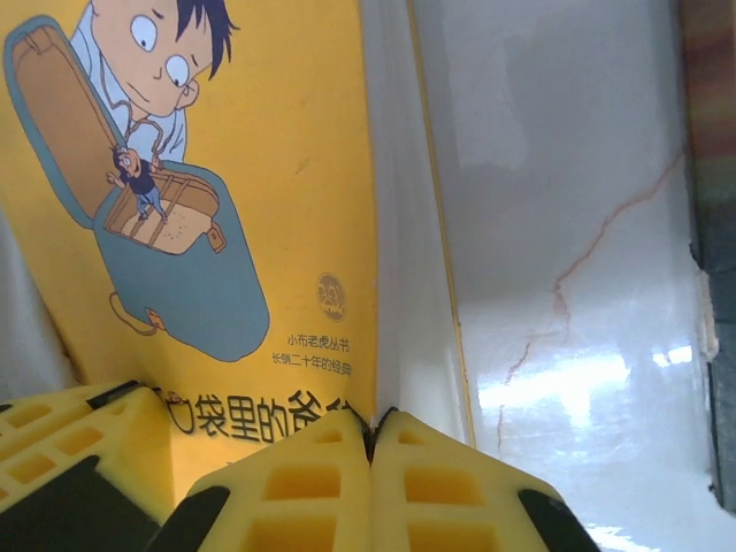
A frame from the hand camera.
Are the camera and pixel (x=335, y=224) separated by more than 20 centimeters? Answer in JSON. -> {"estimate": false}
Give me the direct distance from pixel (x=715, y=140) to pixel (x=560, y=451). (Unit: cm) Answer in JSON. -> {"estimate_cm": 7.9}
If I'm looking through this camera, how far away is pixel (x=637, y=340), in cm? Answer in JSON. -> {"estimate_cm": 9.8}
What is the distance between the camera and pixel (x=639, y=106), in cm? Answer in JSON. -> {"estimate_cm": 8.3}
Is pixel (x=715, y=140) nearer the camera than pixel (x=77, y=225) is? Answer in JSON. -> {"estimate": true}
